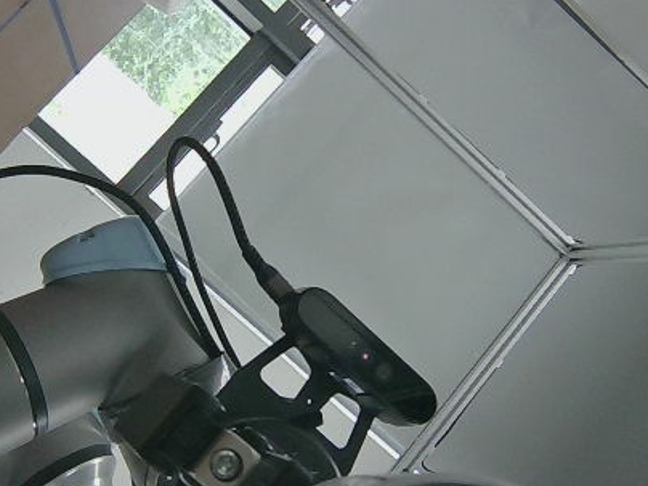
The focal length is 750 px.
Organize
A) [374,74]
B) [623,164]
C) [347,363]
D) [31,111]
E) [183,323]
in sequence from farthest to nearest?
[623,164] → [374,74] → [31,111] → [183,323] → [347,363]

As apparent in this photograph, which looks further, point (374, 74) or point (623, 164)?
point (623, 164)

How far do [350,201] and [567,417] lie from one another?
1167 millimetres

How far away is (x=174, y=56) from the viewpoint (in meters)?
2.758

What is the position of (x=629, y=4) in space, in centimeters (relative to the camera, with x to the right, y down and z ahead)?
(110.2, -86.4, 275.8)

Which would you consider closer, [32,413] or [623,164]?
[32,413]

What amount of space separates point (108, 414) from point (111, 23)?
3.164 feet

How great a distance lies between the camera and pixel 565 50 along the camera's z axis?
117.72 inches

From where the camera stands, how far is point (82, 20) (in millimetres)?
1108

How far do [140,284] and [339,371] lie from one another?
5.46 inches

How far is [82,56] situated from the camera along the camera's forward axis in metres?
1.243

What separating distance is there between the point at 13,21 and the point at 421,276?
206.9 centimetres

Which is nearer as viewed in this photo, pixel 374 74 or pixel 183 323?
pixel 183 323

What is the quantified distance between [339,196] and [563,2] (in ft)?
3.951

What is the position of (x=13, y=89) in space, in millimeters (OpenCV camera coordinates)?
(-454, -225, 1072)

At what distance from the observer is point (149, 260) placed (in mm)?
440

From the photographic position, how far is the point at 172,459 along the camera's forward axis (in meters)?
0.269

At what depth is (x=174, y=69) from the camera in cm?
275.6

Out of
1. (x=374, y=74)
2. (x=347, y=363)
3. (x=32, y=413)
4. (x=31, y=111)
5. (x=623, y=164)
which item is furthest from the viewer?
(x=623, y=164)

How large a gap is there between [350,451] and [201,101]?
8.257 ft

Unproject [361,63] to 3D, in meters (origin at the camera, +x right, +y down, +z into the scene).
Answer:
(0.069, -0.334, 1.395)

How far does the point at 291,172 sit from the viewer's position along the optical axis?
2.714m

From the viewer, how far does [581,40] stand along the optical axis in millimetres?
3005
